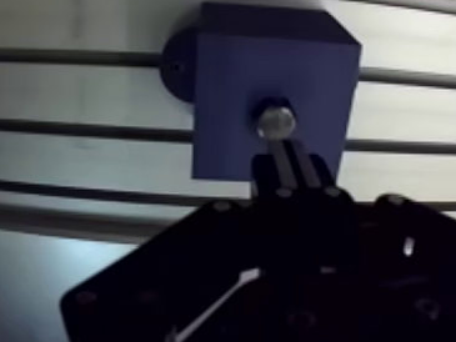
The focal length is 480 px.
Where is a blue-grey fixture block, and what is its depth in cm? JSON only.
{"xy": [275, 51], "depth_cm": 21.0}
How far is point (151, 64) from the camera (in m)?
0.294
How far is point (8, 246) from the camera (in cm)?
33.7
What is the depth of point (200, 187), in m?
0.323
